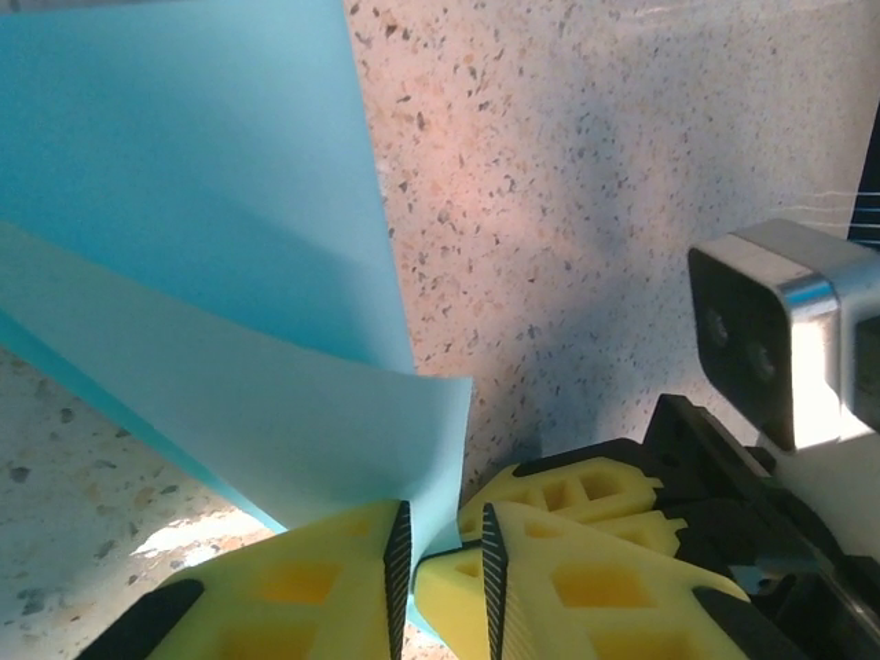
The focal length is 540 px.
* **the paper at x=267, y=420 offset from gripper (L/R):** Left: 32 millimeters.
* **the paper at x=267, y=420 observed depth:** 96 millimeters.
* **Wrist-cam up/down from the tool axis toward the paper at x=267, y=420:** Up.
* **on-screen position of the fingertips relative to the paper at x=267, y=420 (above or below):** Below.
